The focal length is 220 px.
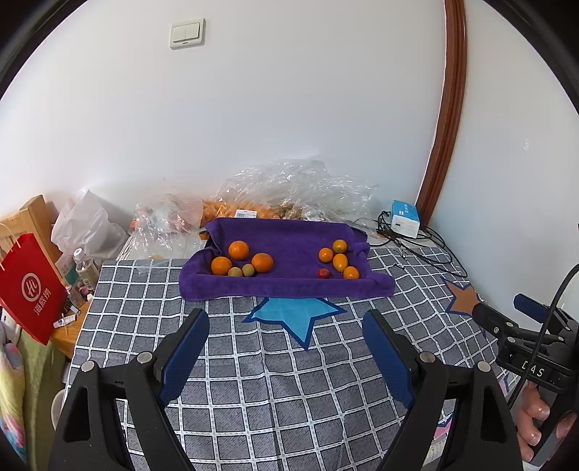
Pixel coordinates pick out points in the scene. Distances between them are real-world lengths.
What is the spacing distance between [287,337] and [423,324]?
260mm

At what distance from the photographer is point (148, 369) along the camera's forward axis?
6.2cm

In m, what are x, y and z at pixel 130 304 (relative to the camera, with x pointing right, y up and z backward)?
(-0.288, -0.098, -0.325)

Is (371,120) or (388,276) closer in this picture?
(388,276)

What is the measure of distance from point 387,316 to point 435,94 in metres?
0.73

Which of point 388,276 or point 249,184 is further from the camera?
point 249,184

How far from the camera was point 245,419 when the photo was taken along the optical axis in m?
0.22

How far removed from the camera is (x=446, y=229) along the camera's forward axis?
64.2cm

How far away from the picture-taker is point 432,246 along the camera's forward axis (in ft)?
1.97

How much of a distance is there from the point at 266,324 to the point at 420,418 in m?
0.32

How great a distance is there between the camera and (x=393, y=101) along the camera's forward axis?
0.51 metres

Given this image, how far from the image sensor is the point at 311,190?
23.87 inches

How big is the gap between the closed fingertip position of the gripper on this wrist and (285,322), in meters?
0.23

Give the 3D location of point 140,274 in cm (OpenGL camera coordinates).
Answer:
(-30.0, -4.8, -38.1)

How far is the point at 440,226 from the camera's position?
0.67 metres

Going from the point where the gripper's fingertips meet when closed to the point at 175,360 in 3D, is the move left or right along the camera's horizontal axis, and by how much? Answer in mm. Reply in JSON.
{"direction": "left", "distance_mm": 43}

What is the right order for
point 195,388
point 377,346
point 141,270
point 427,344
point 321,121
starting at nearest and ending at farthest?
point 377,346
point 195,388
point 427,344
point 141,270
point 321,121

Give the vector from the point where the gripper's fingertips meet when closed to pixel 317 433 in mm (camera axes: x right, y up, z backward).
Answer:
(38, -194, -77)

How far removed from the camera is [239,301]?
374mm

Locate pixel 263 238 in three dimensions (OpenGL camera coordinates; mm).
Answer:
(-56, 30, -525)

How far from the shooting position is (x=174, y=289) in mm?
373

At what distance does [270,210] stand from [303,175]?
14.0 centimetres

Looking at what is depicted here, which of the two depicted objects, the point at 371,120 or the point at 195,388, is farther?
the point at 371,120

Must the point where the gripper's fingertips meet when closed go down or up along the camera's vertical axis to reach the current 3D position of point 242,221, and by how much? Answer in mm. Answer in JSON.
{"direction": "up", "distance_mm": 106}

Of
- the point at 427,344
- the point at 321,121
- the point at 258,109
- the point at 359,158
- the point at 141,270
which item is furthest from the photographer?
the point at 359,158

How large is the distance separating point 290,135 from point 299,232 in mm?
272

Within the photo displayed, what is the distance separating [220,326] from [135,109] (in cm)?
61.1
